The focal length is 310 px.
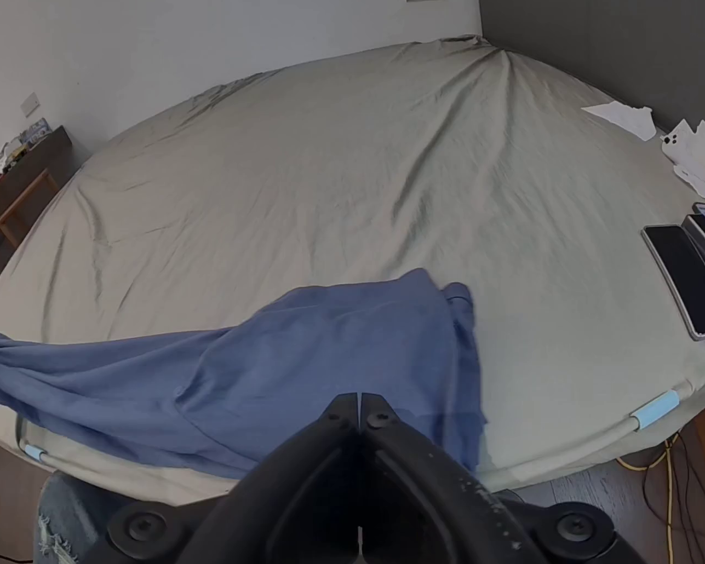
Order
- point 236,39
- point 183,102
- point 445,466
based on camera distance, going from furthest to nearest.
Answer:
1. point 183,102
2. point 236,39
3. point 445,466

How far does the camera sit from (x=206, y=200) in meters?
0.484

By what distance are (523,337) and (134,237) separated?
59.6 cm

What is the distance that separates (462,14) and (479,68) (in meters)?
0.662

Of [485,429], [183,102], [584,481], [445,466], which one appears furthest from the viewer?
[183,102]

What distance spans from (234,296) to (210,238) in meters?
0.130

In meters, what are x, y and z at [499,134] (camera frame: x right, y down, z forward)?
(0.247, -0.246, 0.445)

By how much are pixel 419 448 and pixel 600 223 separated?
36.9cm

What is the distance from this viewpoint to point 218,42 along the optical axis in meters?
1.021

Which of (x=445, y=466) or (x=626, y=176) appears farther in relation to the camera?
(x=626, y=176)

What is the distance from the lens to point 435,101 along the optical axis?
0.573 m

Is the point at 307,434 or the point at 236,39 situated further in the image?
the point at 236,39

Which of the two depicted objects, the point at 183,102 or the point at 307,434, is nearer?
the point at 307,434

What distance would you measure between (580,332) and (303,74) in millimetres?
1175

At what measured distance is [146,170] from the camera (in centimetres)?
68.0

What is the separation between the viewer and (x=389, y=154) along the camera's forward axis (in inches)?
17.89

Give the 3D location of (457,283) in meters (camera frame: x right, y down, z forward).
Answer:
(0.095, 0.002, 0.274)

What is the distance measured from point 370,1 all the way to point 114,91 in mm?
1321

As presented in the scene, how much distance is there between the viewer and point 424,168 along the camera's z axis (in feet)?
1.354

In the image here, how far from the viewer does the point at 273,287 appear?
327mm

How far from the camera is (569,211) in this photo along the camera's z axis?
1.021ft

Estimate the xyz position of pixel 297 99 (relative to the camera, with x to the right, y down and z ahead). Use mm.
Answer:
(-159, -504, 758)

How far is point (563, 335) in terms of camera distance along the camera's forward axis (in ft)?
0.747
